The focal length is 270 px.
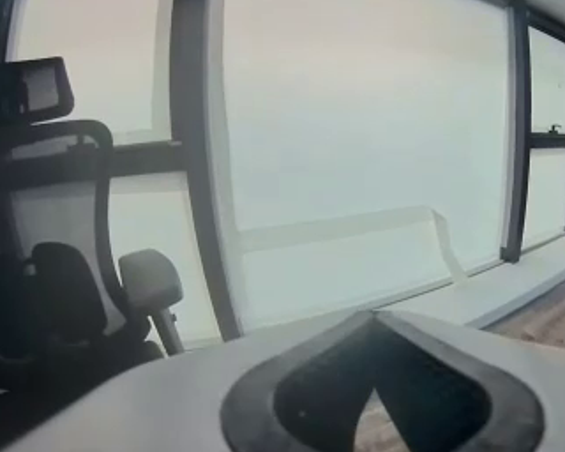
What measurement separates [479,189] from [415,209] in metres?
0.45

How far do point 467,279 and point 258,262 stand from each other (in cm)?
113.1

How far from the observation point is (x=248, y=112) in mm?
979

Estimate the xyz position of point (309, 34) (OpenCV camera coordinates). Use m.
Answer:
(0.066, -0.753, 0.897)

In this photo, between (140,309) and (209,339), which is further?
(209,339)

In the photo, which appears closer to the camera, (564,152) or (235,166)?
(235,166)

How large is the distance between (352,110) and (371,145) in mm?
176

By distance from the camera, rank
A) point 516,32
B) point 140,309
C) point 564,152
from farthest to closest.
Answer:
1. point 564,152
2. point 516,32
3. point 140,309

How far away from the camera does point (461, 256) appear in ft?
4.27

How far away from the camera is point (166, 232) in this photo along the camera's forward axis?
41.38 inches

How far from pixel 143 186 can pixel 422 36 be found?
1.35 metres

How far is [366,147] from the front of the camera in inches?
41.63

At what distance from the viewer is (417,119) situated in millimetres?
1038

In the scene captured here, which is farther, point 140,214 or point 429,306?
point 429,306

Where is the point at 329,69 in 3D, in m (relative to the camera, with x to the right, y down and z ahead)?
(0.159, -0.625, 0.947)

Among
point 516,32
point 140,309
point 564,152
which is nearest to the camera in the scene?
point 140,309

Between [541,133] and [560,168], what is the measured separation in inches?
19.00

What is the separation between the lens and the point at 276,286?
1207 millimetres

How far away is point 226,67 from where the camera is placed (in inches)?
36.19

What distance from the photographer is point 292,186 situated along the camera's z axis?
42.52 inches

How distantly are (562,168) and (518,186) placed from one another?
27.79 inches

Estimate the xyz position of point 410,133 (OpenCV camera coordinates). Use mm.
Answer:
(567, -418, 1055)

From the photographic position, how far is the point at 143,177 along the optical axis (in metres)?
0.98
